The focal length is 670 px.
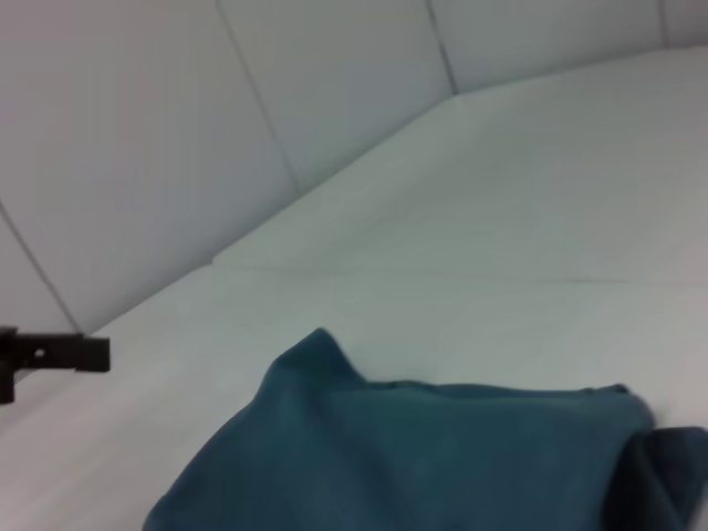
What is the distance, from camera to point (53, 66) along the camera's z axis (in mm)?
809

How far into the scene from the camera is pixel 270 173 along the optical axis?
1016 millimetres

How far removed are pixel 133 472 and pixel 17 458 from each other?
0.569 feet

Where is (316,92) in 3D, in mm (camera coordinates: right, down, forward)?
(-68, -276, 1052)

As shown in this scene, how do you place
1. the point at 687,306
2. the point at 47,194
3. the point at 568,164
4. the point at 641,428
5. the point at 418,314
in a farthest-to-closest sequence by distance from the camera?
the point at 47,194, the point at 568,164, the point at 418,314, the point at 687,306, the point at 641,428

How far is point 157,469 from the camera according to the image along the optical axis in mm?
481

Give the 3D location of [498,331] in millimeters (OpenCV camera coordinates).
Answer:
(96, 44, 466)

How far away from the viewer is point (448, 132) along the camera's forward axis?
1.019 meters

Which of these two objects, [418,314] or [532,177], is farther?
[532,177]

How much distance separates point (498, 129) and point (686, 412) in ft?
2.130

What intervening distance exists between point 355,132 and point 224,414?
0.693 metres

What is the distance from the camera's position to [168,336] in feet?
2.345

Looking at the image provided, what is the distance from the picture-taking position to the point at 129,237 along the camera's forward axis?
89.2cm

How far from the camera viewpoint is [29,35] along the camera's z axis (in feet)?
2.585

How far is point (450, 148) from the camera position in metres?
0.935

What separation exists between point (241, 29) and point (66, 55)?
246mm

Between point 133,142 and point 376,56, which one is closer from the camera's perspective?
point 133,142

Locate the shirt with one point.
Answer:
(443,453)
